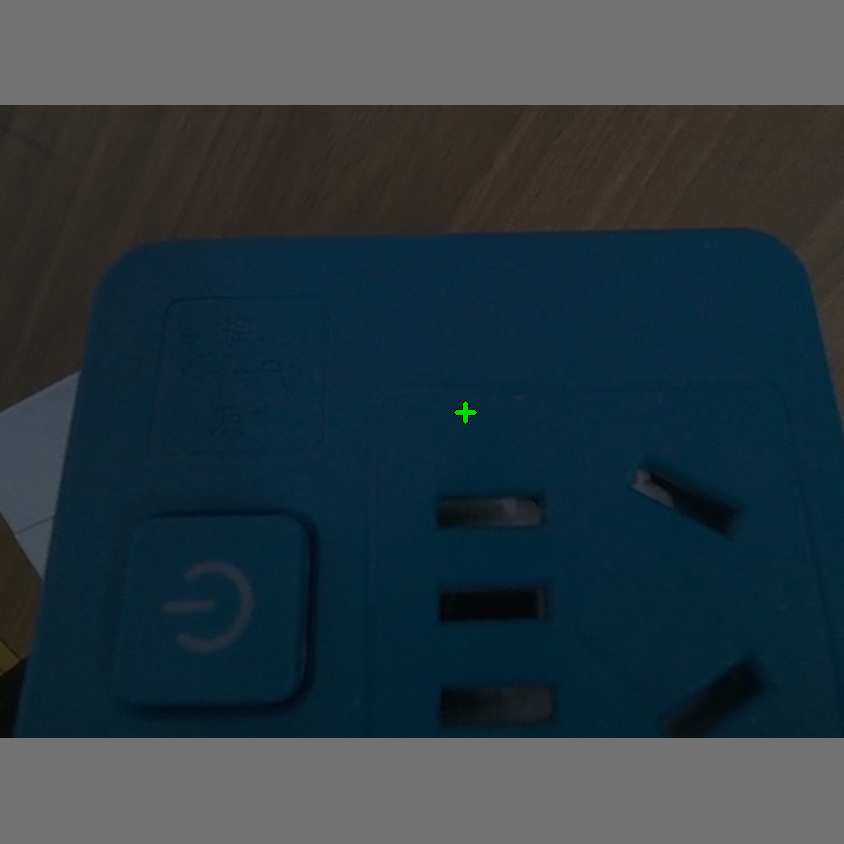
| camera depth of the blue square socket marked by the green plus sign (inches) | 2 |
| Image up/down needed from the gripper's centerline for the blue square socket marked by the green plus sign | up |
